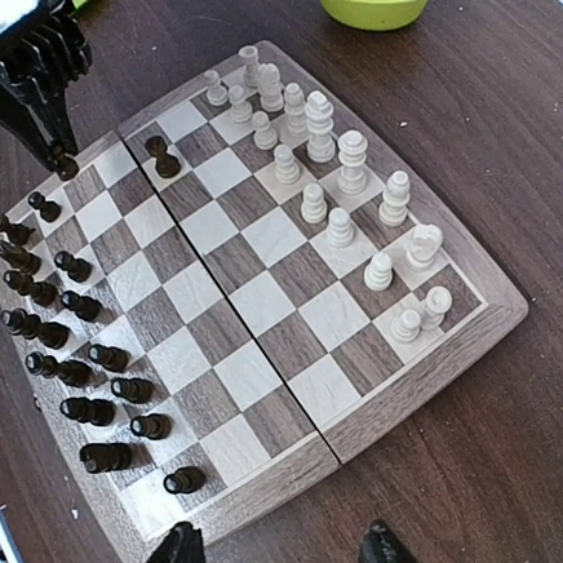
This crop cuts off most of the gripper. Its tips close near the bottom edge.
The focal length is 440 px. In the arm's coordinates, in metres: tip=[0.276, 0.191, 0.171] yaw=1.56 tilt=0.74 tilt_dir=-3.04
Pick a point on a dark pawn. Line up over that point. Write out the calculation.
Dark pawn: at (21, 258)
Spot straight below the gripper: (307, 489)
Error right in the picture ≈ -0.186 m
Error up in the picture ≈ 0.139 m
Picture right, in the arm's axes = (cos(yaw), sin(yaw)) = (cos(1.56), sin(1.56)) = (0.011, 1.000)
Picture up, in the arm's axes = (-sin(yaw), cos(yaw)) = (-1.000, 0.011)
Move = error right * picture right + error up * picture up = -0.186 * (0.011, 1.000) + 0.139 * (-1.000, 0.011) = (-0.141, -0.184) m
Goal = tip + move = (0.276, 0.191) + (-0.141, -0.184) = (0.135, 0.007) m
Length of the move = sqrt((-0.141)^2 + (-0.184)^2) = 0.232 m
Already lined up (within 0.02 m)? 0.232 >= 0.02, so no
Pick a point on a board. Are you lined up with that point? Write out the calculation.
Board: at (256, 328)
Spot straight below the gripper: (307, 489)
Error right in the picture ≈ -0.027 m
Error up in the picture ≈ 0.089 m
Picture right, in the arm's axes = (cos(yaw), sin(yaw)) = (cos(1.56), sin(1.56)) = (0.011, 1.000)
Picture up, in the arm's axes = (-sin(yaw), cos(yaw)) = (-1.000, 0.011)
Move = error right * picture right + error up * picture up = -0.027 * (0.011, 1.000) + 0.089 * (-1.000, 0.011) = (-0.089, -0.026) m
Goal = tip + move = (0.276, 0.191) + (-0.089, -0.026) = (0.187, 0.165) m
Length of the move = sqrt((-0.089)^2 + (-0.026)^2) = 0.093 m
Lined up (within 0.02 m)? 0.093 >= 0.02, so no
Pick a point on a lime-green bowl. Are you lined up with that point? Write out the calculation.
Lime-green bowl: at (367, 16)
Spot straight below the gripper: (307, 489)
Error right in the picture ≈ 0.068 m
Error up in the picture ≈ 0.342 m
Picture right, in the arm's axes = (cos(yaw), sin(yaw)) = (cos(1.56), sin(1.56)) = (0.011, 1.000)
Picture up, in the arm's axes = (-sin(yaw), cos(yaw)) = (-1.000, 0.011)
Move = error right * picture right + error up * picture up = 0.068 * (0.011, 1.000) + 0.342 * (-1.000, 0.011) = (-0.341, 0.072) m
Goal = tip + move = (0.276, 0.191) + (-0.341, 0.072) = (-0.065, 0.263) m
Length of the move = sqrt((-0.341)^2 + 0.072^2) = 0.349 m
Lined up (within 0.02 m)? 0.349 >= 0.02, so no
